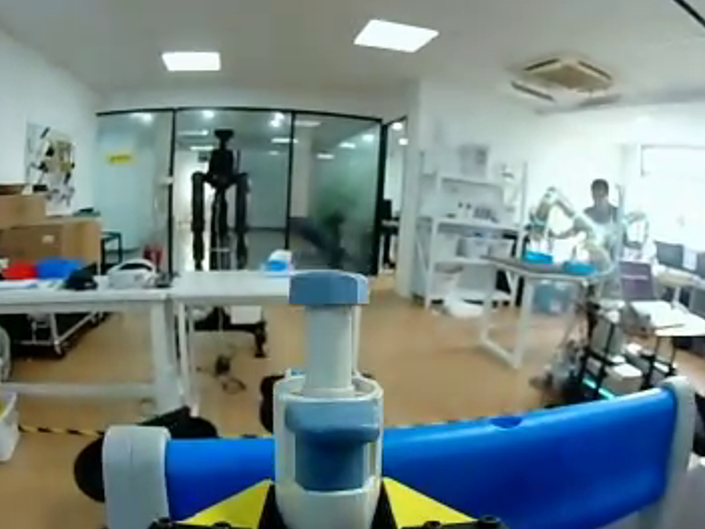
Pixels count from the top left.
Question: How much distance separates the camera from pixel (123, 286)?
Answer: Roughly 150 cm from the viewpoint.

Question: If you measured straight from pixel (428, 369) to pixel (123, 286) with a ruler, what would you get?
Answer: That's roughly 206 cm.

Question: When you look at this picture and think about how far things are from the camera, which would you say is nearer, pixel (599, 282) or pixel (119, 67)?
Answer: It looks like pixel (599, 282) is nearer.

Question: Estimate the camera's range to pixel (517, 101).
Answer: Looks like 479 cm.

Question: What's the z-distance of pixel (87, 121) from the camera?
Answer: About 453 cm.

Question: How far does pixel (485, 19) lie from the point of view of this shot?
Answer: Somewhere near 276 cm.

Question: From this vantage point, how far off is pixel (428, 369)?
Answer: It's roughly 285 cm from the lens.

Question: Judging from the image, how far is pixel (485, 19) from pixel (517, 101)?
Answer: It's about 229 cm.

